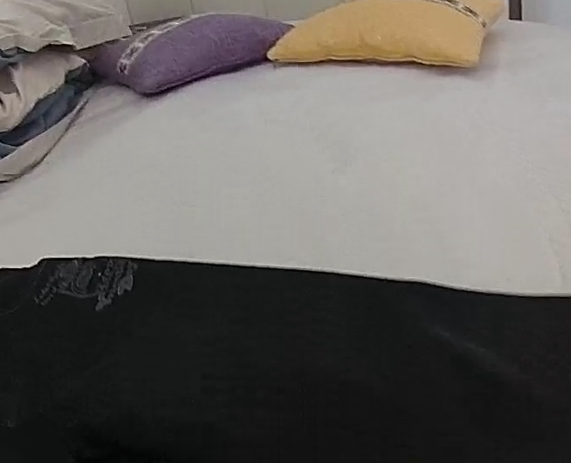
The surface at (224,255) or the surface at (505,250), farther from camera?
The surface at (224,255) is further.
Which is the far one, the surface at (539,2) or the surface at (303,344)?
The surface at (539,2) lies farther out.
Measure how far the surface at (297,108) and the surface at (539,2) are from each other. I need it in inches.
Approximately 116.3 inches.
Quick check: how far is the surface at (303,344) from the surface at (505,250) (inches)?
About 8.1 inches, straight-line.
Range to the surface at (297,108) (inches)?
Somewhere near 31.4 inches.
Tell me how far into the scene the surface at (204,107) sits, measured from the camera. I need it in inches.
Its depth is about 35.6 inches.
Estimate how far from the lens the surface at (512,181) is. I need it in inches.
Estimated at 20.2 inches.
